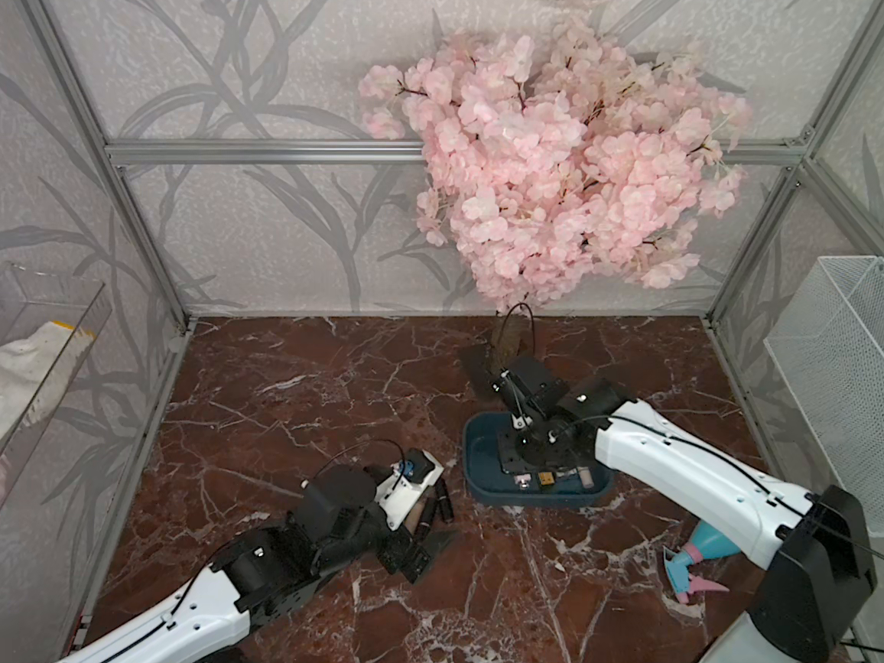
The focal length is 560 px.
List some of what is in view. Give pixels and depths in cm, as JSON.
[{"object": "white work glove", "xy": [14, 383], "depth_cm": 68.9}, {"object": "pink cherry blossom tree", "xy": [559, 152], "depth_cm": 61.0}]
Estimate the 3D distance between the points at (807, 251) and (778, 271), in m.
0.081
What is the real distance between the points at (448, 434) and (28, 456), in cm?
63.9
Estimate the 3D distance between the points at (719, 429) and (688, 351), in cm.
19.4
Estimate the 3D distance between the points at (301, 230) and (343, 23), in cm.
38.8
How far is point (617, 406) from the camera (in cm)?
57.2
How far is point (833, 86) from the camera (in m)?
0.882
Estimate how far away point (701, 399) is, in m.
1.095
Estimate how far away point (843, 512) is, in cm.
45.2
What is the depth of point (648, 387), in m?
1.114
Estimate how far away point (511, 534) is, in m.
0.921
